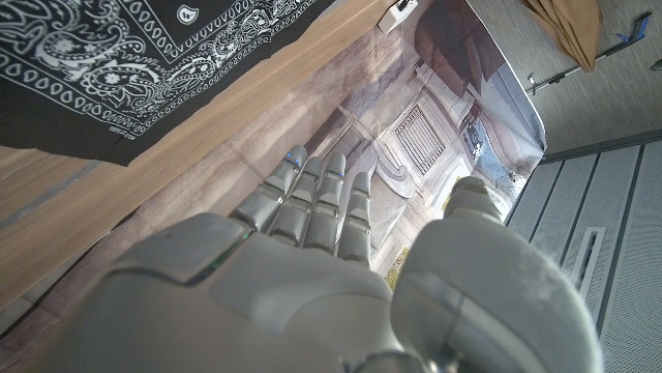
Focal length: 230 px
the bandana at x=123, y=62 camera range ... 20 centimetres
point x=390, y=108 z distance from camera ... 76 centimetres
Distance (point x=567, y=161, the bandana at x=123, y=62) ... 255 centimetres
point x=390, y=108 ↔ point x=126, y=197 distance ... 71 centimetres
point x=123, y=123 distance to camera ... 27 centimetres
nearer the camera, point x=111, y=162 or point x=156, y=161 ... point x=111, y=162
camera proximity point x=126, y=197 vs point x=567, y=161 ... point x=126, y=197
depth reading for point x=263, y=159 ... 62 centimetres
